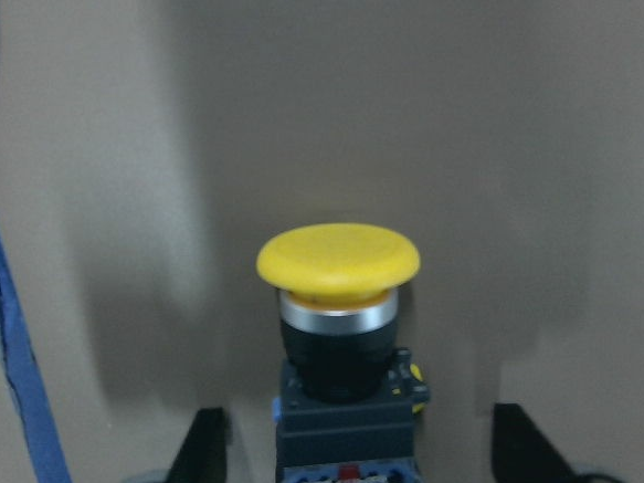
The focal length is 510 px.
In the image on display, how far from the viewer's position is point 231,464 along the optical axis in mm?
170

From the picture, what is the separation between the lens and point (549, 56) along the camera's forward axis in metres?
0.14

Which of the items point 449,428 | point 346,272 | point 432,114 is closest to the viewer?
point 346,272

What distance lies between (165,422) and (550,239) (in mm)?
134

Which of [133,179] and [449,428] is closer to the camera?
[133,179]

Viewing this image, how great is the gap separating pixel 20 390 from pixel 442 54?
162 millimetres

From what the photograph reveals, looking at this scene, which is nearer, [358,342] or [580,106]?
[358,342]

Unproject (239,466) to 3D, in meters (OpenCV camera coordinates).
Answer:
(-0.028, 0.075, 0.170)

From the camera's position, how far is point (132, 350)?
0.16m

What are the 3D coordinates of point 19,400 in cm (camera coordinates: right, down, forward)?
(-9.5, 5.0, 16.0)

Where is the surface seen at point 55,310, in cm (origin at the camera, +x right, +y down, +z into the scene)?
(-8.1, 2.1, 15.4)

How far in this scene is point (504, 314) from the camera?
0.16m

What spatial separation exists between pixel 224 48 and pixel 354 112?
39mm

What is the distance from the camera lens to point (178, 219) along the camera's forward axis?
150 mm

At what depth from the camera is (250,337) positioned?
159 millimetres

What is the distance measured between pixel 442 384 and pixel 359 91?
95 mm

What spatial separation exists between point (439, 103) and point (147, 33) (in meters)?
0.08

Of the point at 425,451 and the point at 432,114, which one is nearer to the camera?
the point at 432,114

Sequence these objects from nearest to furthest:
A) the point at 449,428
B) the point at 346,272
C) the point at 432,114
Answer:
the point at 346,272 → the point at 432,114 → the point at 449,428

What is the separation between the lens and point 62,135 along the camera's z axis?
142 mm

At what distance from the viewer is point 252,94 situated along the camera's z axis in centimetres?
14.2

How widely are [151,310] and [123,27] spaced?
8.1 centimetres

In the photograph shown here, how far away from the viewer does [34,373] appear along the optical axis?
0.518ft
